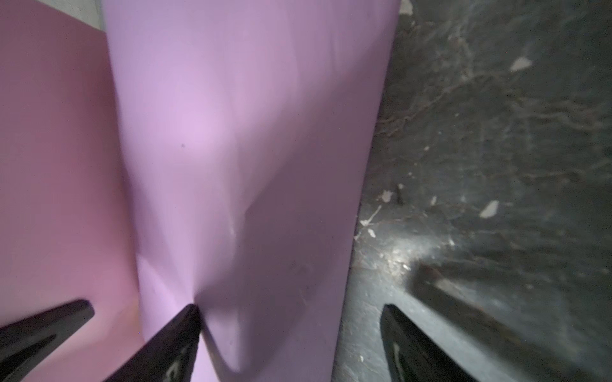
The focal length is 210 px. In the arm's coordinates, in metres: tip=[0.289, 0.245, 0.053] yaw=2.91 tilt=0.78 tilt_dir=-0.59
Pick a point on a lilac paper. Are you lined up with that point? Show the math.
Lilac paper: at (232, 132)
Spot straight below the gripper: (338, 272)
Error right in the image ≈ 0.003 m
Error up in the image ≈ 0.072 m
Image right, in the arm's axes = (cos(yaw), sin(yaw)) = (cos(2.91), sin(2.91)) = (-0.973, 0.230)
Image up, in the arm's axes = (-sin(yaw), cos(yaw)) = (-0.230, -0.973)
Move = error right × image right + error up × image up = 0.003 × (-0.973, 0.230) + 0.072 × (-0.230, -0.973) = (-0.019, -0.069) m
Target = tip + move = (0.289, 0.245) + (-0.019, -0.069) = (0.270, 0.176) m
Distance to move = √((-0.019)² + (-0.069)²) = 0.072 m
Lined up (within 0.02 m)? 0.072 ≥ 0.02, so no
